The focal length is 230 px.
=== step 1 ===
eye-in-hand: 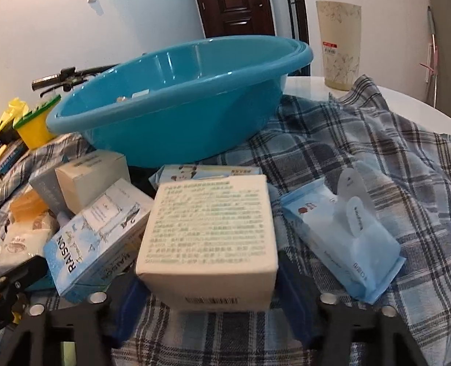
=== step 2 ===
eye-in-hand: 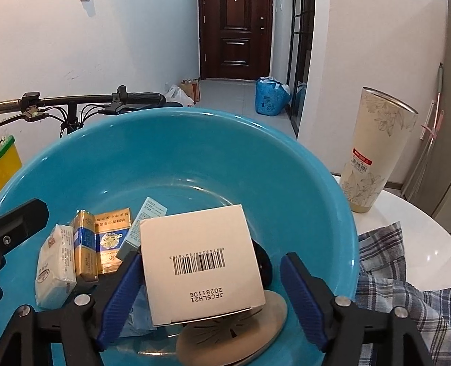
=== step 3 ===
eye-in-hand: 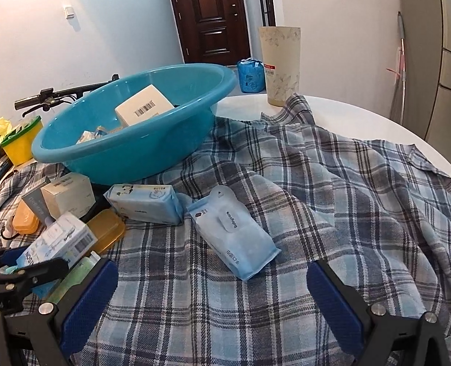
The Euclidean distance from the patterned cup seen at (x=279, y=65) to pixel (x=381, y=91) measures 1569 mm.
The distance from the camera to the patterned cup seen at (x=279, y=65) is 375 mm.
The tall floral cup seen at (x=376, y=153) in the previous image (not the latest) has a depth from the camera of 231 mm.
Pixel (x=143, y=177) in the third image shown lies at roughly 284 mm from the camera.
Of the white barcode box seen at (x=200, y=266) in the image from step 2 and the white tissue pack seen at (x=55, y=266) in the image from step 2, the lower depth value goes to the white barcode box.
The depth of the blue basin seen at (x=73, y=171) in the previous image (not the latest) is 239 mm.
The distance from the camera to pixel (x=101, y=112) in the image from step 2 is 485 mm.
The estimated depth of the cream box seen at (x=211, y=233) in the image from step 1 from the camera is 94 mm.
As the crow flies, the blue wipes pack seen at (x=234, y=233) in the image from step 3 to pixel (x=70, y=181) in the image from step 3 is 197 mm.
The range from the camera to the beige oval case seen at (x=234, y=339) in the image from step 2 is 100 mm.
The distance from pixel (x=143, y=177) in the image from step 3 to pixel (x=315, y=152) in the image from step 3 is 230 mm.
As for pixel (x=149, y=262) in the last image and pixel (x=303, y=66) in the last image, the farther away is pixel (x=303, y=66) in the last image.
